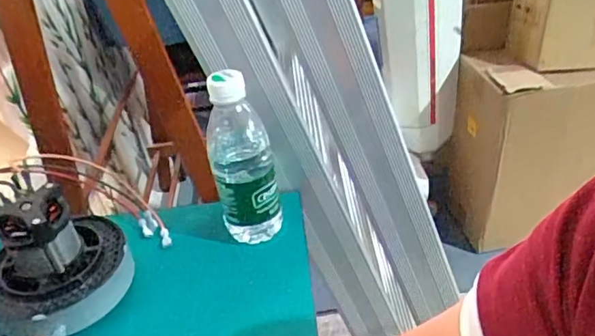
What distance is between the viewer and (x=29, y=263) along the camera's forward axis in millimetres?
460

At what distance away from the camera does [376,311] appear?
2.443 feet

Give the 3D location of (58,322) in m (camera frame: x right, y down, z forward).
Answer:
(-0.202, 0.130, 0.442)

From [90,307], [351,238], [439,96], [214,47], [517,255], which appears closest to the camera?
[517,255]

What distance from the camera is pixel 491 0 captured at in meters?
1.449

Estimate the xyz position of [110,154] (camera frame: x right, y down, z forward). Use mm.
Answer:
(-601, -45, 1681)

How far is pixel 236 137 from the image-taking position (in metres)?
0.516

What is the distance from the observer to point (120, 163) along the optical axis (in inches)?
69.49

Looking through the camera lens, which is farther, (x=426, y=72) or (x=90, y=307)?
(x=426, y=72)

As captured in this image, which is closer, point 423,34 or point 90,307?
point 90,307

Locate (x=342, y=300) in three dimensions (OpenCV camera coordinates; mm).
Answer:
(63, 186, 735)

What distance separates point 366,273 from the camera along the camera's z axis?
0.733 meters

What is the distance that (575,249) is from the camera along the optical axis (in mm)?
235

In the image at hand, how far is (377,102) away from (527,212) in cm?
98.7

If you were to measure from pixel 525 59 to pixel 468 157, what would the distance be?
31.3 centimetres

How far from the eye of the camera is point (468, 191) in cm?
150.1

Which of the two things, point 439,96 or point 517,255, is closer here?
point 517,255

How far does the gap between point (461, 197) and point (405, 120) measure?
0.896 feet

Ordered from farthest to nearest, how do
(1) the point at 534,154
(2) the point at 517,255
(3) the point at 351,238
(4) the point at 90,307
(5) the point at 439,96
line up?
(5) the point at 439,96 → (1) the point at 534,154 → (3) the point at 351,238 → (4) the point at 90,307 → (2) the point at 517,255

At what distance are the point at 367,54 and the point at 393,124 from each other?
0.392 feet

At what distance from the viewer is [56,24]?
140.1 cm

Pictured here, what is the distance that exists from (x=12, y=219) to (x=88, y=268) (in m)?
0.076

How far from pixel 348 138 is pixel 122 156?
4.391 ft
